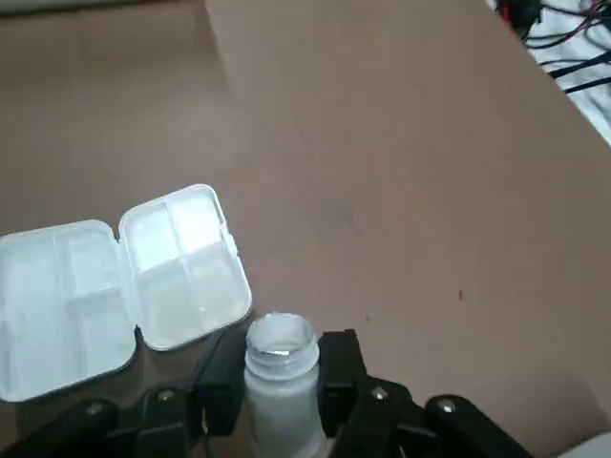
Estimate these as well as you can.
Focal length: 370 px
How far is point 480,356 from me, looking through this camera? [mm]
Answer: About 267 millimetres.
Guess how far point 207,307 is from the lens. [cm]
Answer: About 24.2 centimetres.
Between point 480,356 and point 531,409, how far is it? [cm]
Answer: About 4.6 centimetres.
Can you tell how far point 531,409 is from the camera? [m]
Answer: About 0.254 metres.
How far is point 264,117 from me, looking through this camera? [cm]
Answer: About 34.5 centimetres.
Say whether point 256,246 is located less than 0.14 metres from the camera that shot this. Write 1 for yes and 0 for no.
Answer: 0
